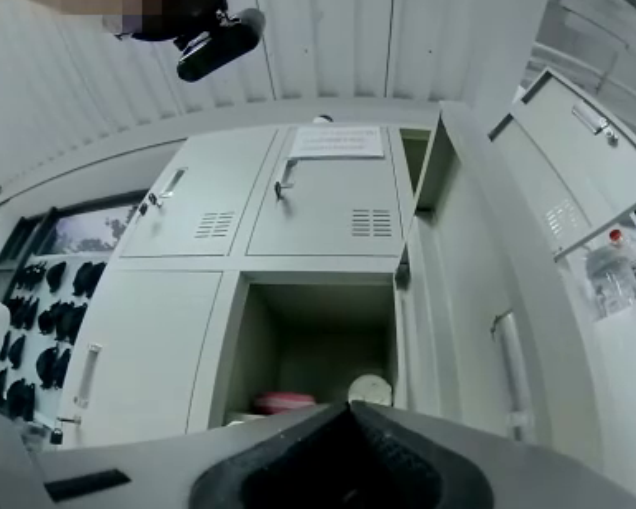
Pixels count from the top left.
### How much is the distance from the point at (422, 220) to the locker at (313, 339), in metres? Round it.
0.58 m

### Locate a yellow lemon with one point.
The camera can't see the yellow lemon from here.

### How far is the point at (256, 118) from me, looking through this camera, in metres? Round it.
1.57 m

